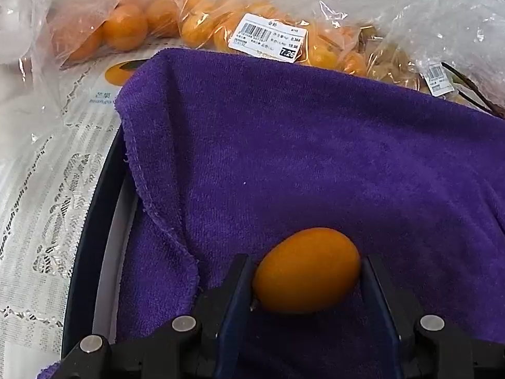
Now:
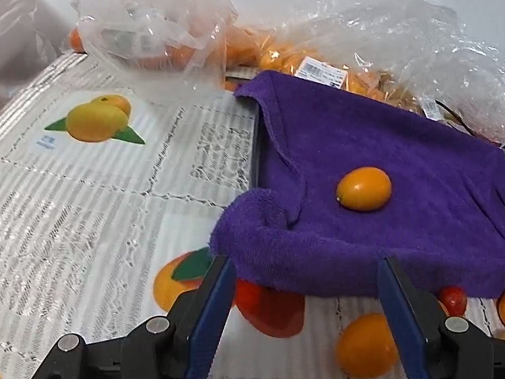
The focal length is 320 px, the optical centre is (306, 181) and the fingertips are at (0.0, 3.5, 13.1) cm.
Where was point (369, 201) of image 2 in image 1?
[315, 295]
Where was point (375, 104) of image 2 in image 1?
[348, 82]
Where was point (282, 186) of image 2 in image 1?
[154, 289]
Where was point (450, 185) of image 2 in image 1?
[466, 207]
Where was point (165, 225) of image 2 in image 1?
[8, 362]
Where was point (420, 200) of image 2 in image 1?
[417, 254]
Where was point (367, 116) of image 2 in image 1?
[336, 100]
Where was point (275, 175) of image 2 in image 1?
[145, 267]
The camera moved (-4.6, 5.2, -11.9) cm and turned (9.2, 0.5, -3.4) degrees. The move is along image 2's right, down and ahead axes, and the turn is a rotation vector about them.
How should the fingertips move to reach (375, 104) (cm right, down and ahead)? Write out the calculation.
Match in image 1: (348, 82)
Lens distortion: small
Corrected for the turn = (348, 82) rotated by (-9.2, -0.5, 3.4) degrees = (348, 139)
Parallax in y = 139 - 104 = 35 px
Pixels from centre = 139 - 181 = -42 px
Depth = (focal length × move down - pixels from centre × move ahead) / parallax = (320 × 5.2 - (-42) × (-11.9)) / 35 = (1664 - 499.8) / 35 = 1164.2 / 35 = 33.3 cm
Right of the camera ≈ 7.3 cm
Down from the camera ≈ -8.2 cm
Offset = (right, down, depth) - fingertips = (7.3, -8.2, 33.3) - (0.0, 3.5, 13.1) = (7.3, -11.7, 20.2) cm
Between the fingers? no
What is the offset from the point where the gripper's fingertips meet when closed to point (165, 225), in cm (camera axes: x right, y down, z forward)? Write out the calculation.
Match in image 1: (8, 362)
Lens distortion: too large to triangulate
Estimated depth ≈ 17.6 cm
Right of the camera ≈ -8.4 cm
Down from the camera ≈ 2.6 cm
Offset = (right, down, depth) - fingertips = (-8.4, 2.6, 17.6) - (0.0, 3.5, 13.1) = (-8.4, -0.9, 4.5) cm
Between the fingers? no
